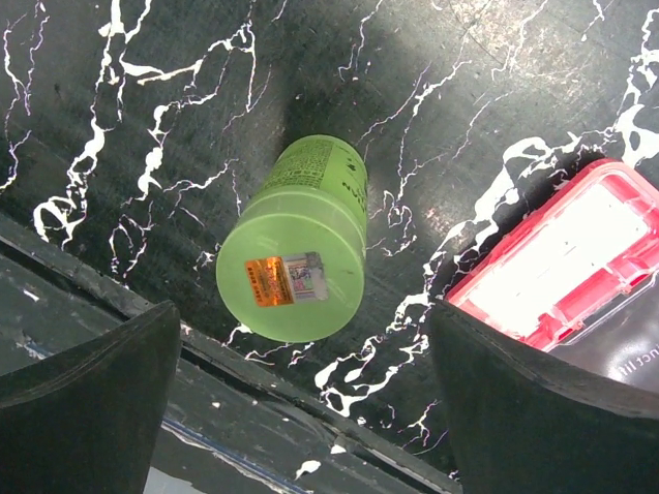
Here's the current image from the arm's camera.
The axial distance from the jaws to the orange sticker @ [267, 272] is 0.7 centimetres.
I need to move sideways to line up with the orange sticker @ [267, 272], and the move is 1.2 centimetres to the left.
